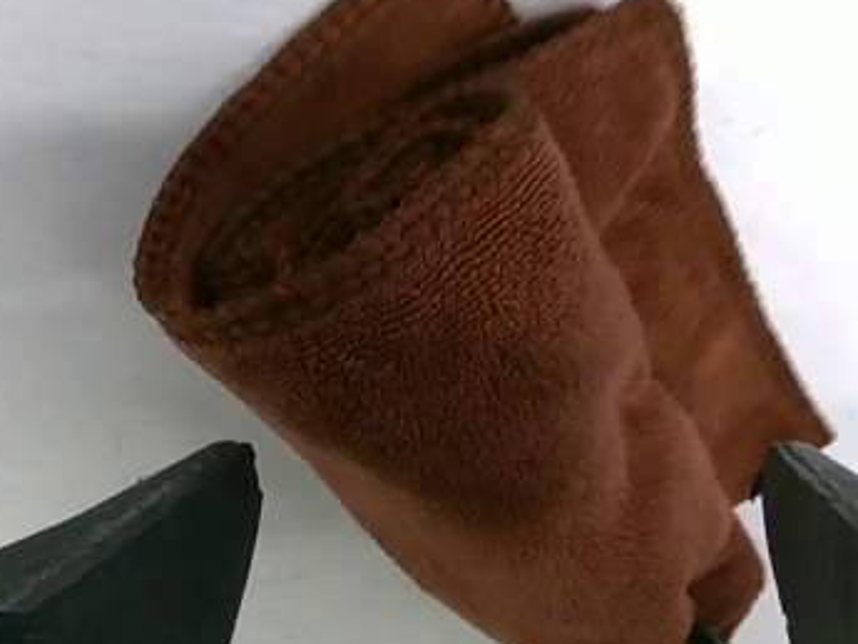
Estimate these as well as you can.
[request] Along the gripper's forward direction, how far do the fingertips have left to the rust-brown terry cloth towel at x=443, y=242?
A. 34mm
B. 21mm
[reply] B
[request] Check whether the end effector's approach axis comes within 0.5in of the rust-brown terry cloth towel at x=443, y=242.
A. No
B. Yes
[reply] A
